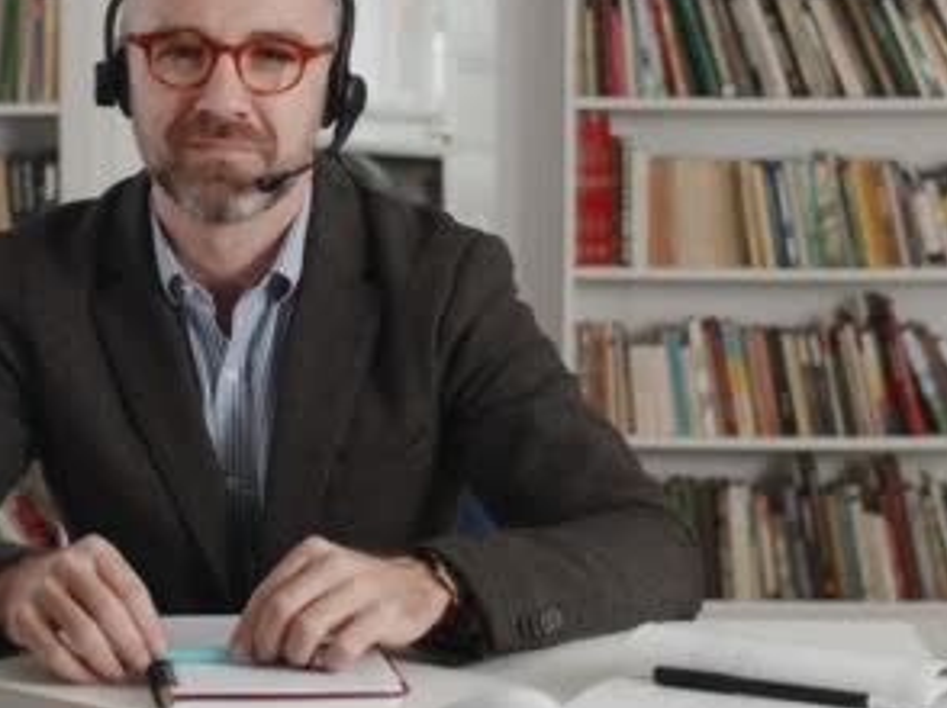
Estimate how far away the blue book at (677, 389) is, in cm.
483.2
